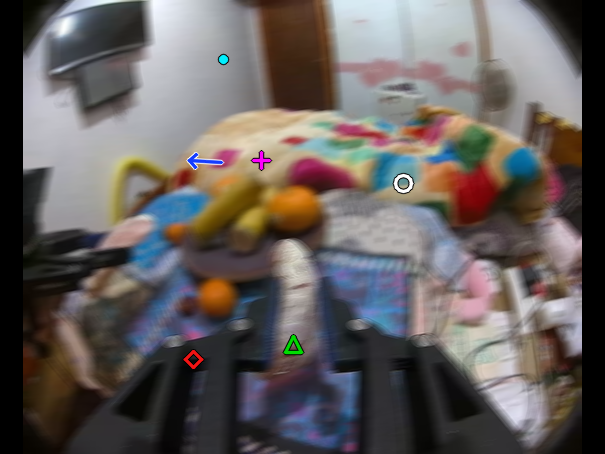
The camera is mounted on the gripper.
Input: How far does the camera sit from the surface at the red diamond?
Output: 61 millimeters
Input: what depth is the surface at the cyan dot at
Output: 1575 millimeters
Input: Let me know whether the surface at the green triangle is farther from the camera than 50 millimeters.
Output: yes
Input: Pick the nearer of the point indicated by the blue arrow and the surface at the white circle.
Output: the surface at the white circle
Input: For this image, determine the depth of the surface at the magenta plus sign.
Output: 578 millimeters
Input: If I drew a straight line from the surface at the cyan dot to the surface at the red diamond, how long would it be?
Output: 2444 millimeters
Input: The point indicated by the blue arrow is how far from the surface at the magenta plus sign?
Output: 339 millimeters
